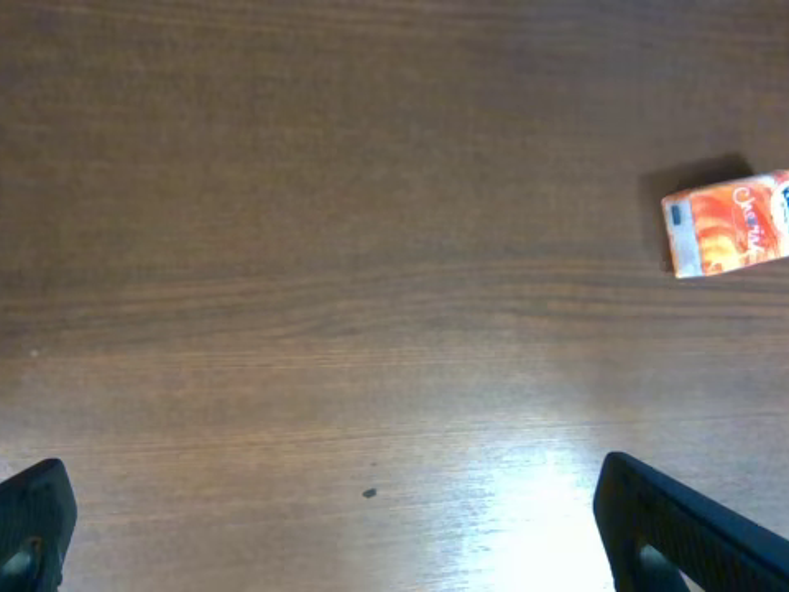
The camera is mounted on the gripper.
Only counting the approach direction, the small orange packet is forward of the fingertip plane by 9.3in.
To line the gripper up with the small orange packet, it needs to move 9.4in right.
